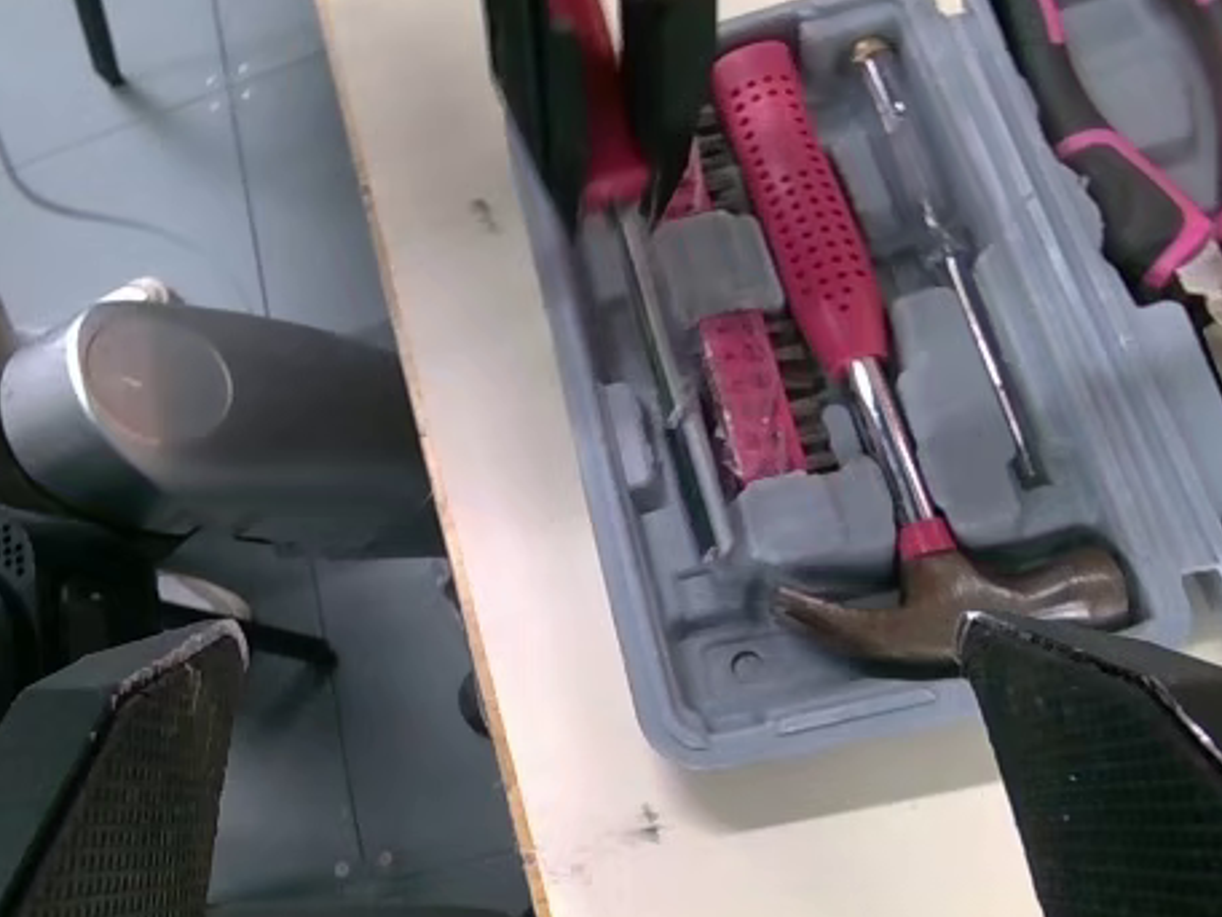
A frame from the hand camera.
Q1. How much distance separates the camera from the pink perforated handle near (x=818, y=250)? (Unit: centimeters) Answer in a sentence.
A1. From the viewpoint of this photo, the pink perforated handle near (x=818, y=250) is 26.8 cm away.

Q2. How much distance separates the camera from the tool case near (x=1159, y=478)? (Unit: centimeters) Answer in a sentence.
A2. From the viewpoint of this photo, the tool case near (x=1159, y=478) is 23.5 cm away.

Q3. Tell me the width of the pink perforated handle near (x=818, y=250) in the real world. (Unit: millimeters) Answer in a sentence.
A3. From the image, the width of the pink perforated handle near (x=818, y=250) is estimated at 22 mm.

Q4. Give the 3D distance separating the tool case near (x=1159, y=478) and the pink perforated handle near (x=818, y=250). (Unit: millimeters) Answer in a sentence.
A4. The 3D distance between the tool case near (x=1159, y=478) and the pink perforated handle near (x=818, y=250) comes to 97 mm.

